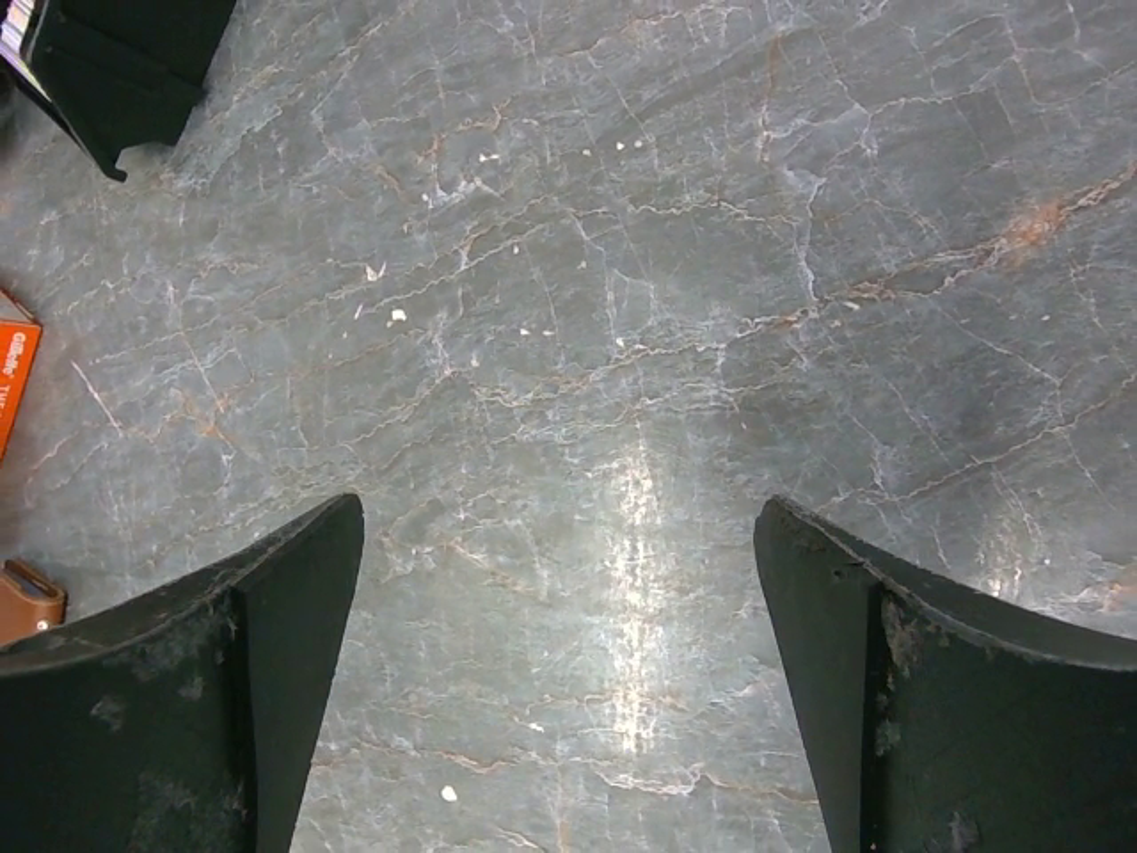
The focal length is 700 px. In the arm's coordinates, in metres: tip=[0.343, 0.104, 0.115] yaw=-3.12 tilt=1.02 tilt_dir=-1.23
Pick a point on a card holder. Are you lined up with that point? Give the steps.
Card holder: at (32, 603)
Where the gripper would land if it went straight down: (695, 493)
Offset right in the picture ~ -0.395 m
Offset up in the picture ~ -0.066 m
Picture right, in the arm's axes = (cos(yaw), sin(yaw)) = (cos(-3.12), sin(-3.12)) = (-1.000, -0.022)
Picture up, in the arm's axes = (-sin(yaw), cos(yaw)) = (0.022, -1.000)
Move = offset right * picture right + offset up * picture up = -0.395 * (-1.000, -0.022) + (-0.066) * (0.022, -1.000) = (0.394, 0.075) m
New position = tip + move = (0.343, 0.104) + (0.394, 0.075) = (0.737, 0.179) m
Length of the move = sqrt(0.394**2 + 0.075**2) = 0.401 m
Lined up (within 0.02 m)? 0.401 >= 0.02, so no
